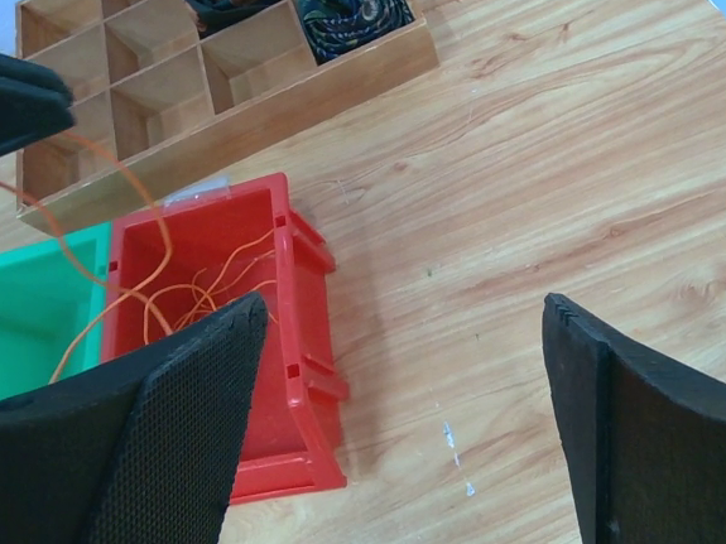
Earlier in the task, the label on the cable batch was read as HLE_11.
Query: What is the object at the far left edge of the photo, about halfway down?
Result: It is a green open-topped bin, only partly in view.
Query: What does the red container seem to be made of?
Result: Hard plastic
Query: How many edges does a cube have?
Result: A cube has 12 edges.
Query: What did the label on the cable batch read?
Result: The label on the cable batch read HLE_11.
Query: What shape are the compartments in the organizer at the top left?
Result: The compartments are rectangular.
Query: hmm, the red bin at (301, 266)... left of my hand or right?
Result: Left, I think.
